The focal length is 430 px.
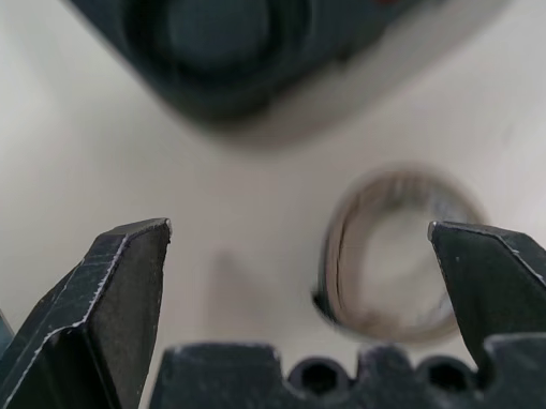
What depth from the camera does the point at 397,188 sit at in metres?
0.129

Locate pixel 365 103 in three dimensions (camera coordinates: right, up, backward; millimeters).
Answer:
(31, 34, -141)

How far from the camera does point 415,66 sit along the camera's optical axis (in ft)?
0.473

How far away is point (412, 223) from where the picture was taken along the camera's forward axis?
12.6 centimetres

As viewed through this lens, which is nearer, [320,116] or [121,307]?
[121,307]

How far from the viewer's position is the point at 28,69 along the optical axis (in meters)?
0.153

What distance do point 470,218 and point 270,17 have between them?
8.8 cm

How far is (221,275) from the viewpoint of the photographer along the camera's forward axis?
12.8cm

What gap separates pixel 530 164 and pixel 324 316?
82 millimetres

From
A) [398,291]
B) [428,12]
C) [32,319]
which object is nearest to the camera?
[32,319]

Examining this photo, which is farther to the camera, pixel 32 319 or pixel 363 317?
pixel 363 317

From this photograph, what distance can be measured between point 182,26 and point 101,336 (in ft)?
0.350

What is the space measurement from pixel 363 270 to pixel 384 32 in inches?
3.26

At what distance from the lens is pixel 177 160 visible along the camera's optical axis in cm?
14.0

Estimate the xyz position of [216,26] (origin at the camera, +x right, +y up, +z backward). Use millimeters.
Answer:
(-18, 57, -136)

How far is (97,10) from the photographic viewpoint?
13.4 cm

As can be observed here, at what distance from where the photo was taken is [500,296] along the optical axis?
0.077 m
